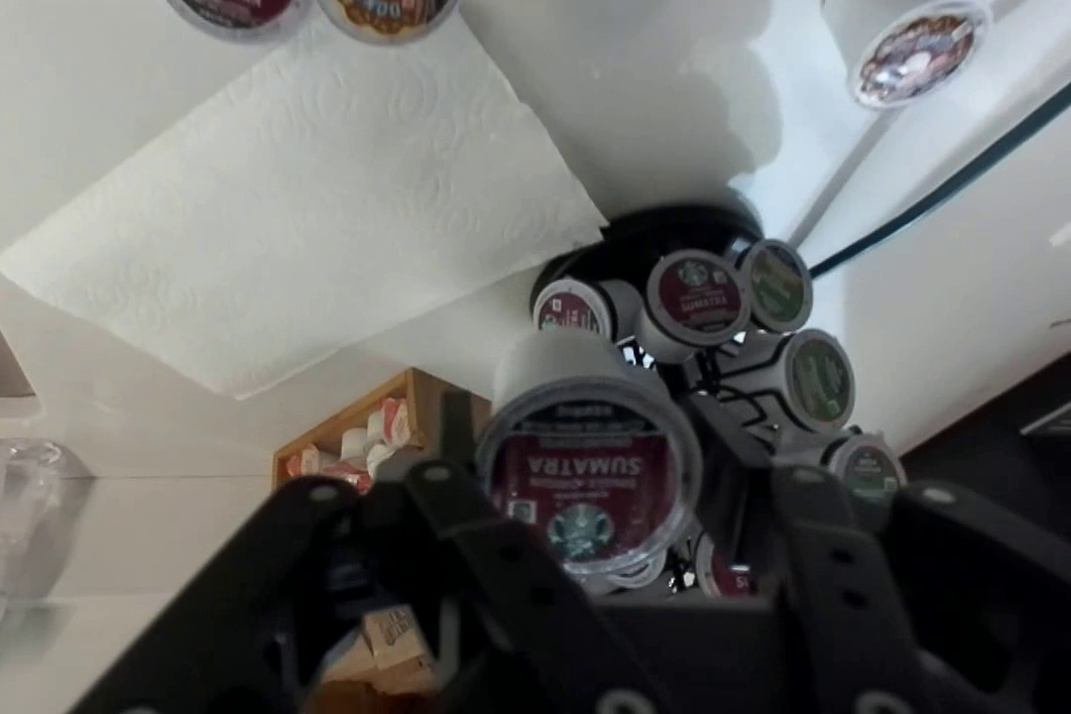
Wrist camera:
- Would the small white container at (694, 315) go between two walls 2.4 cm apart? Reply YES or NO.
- NO
